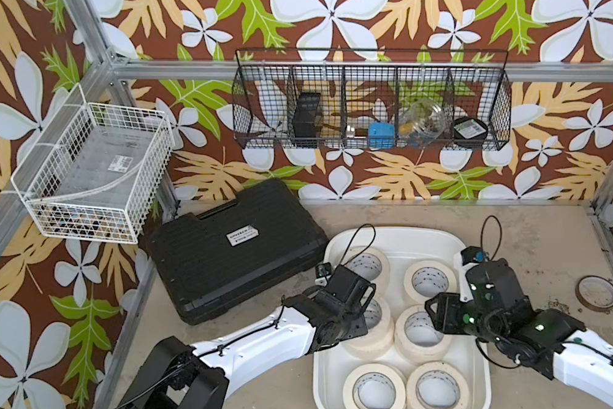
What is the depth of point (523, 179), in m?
1.221
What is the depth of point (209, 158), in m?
1.165
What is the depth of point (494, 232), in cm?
118.9
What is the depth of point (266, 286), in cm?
103.6
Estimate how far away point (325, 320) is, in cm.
65.0
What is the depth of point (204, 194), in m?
1.264
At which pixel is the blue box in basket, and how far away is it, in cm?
(382, 134), 96.9 cm
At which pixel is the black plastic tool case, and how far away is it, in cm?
(219, 256), 104.1 cm
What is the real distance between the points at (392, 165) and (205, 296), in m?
0.570
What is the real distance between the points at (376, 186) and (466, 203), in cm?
27.1
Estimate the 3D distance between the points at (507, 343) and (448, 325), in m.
0.132
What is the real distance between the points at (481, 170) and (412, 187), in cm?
18.8
